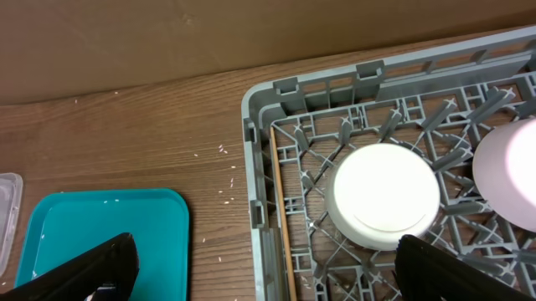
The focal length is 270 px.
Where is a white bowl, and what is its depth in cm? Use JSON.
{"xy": [386, 196], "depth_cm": 26.1}
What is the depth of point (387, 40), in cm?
39.1
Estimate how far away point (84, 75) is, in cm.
46.8
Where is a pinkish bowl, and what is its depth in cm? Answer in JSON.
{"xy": [510, 171], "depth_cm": 24.7}
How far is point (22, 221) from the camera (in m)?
0.486
